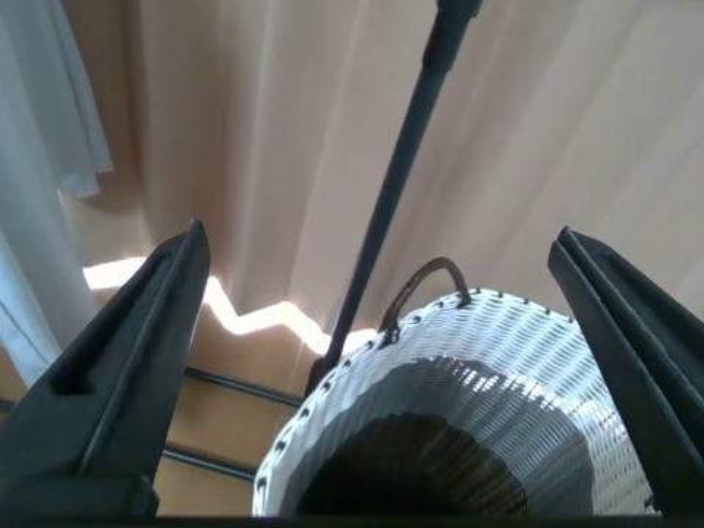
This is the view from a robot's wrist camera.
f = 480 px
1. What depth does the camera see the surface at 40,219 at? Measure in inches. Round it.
Looks like 17in.
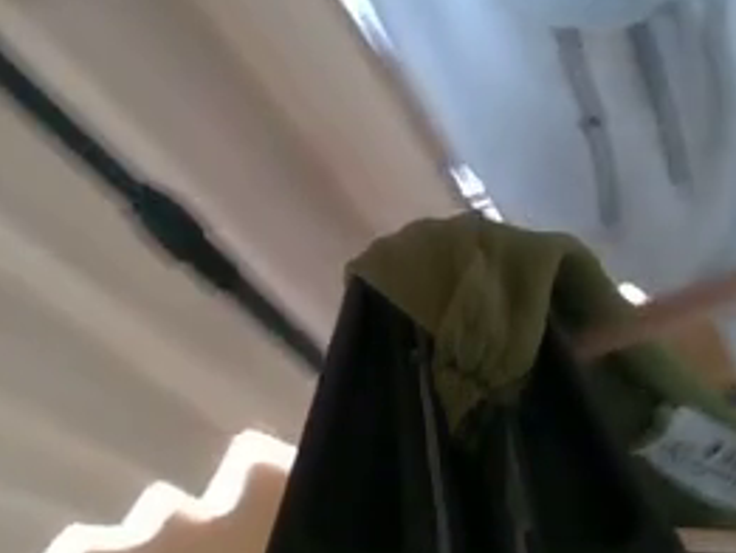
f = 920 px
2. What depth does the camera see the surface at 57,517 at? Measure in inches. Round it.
Looks like 51in.
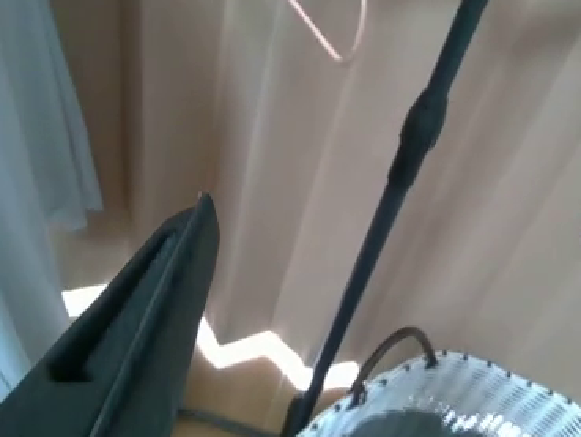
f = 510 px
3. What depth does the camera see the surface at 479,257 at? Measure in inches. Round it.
Looks like 35in.
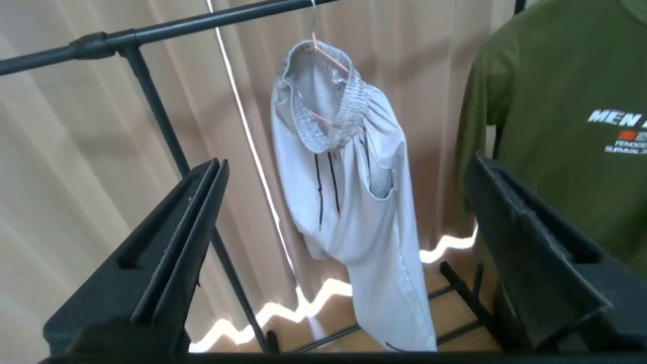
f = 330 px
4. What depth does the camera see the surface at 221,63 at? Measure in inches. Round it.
Looks like 29in.
